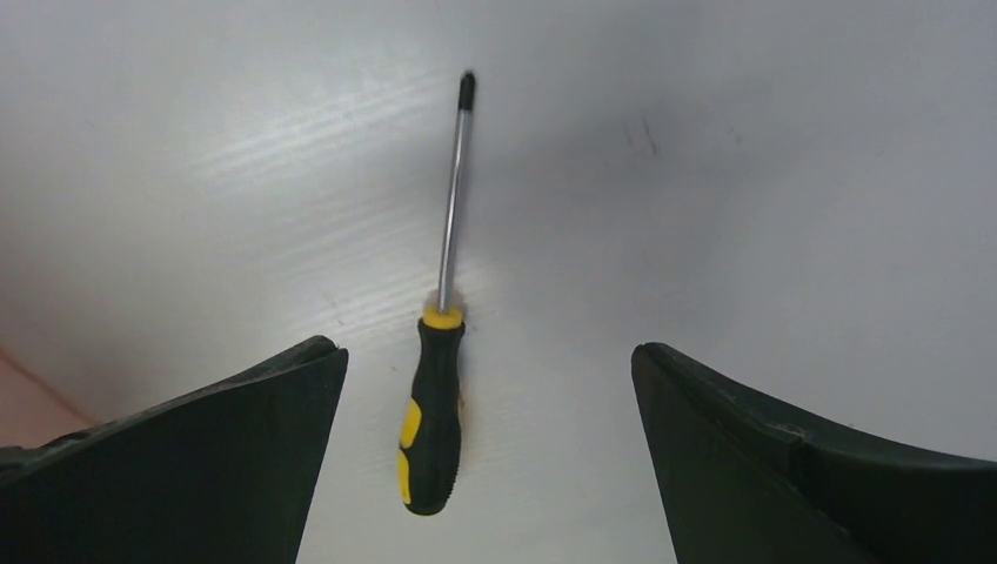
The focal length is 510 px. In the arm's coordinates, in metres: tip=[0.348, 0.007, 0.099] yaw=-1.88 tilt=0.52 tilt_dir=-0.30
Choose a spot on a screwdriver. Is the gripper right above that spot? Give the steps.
Screwdriver: pixel (430, 429)
Spot straight below the gripper: (489, 257)
Error right in the picture ≈ -0.026 m
Error up in the picture ≈ -0.076 m
Picture right, in the arm's axes = (cos(yaw), sin(yaw)) = (cos(-1.88), sin(-1.88)) = (-0.304, -0.953)
Picture up, in the arm's axes = (-sin(yaw), cos(yaw)) = (0.953, -0.304)
Move = error right * picture right + error up * picture up = -0.026 * (-0.304, -0.953) + (-0.076) * (0.953, -0.304) = (-0.065, 0.048) m
Target = tip + move = (0.348, 0.007) + (-0.065, 0.048) = (0.283, 0.055) m
Distance to move = sqrt((-0.065)^2 + 0.048^2) = 0.081 m
Lined up (within 0.02 m)? 0.081 >= 0.02, so no
